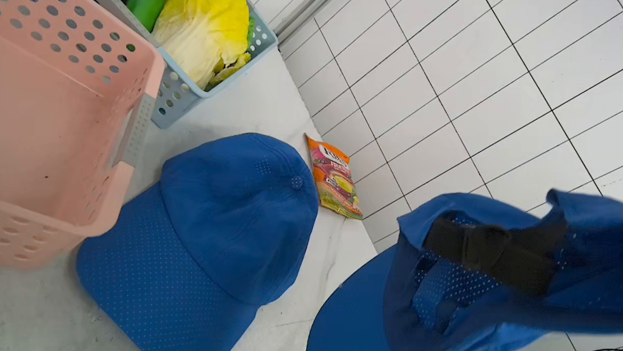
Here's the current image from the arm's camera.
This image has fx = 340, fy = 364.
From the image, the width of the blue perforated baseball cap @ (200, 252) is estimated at 16.9 cm.
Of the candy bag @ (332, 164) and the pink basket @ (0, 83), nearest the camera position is the pink basket.
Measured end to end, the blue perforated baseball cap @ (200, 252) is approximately 23.7 cm.
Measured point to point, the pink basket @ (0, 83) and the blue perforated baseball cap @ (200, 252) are 21.1 cm apart.
